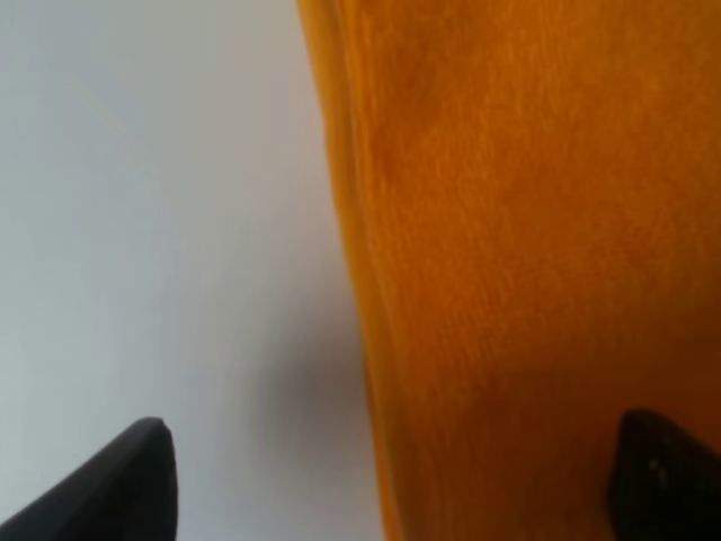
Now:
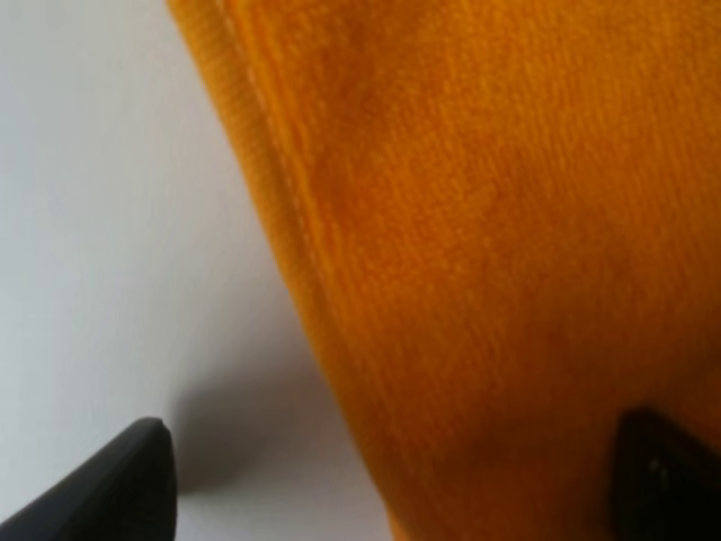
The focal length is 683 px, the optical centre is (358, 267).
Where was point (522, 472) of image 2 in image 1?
out of view
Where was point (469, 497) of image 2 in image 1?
out of view
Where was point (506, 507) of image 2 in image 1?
out of view
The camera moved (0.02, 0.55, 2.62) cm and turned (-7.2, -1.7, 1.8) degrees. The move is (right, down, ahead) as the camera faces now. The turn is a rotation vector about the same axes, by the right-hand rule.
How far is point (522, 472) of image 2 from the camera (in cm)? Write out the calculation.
In image 1: out of view, so can't triangulate
Depth: about 11.3 cm
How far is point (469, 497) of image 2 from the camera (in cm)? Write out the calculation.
In image 1: out of view, so can't triangulate
Depth: about 11.2 cm
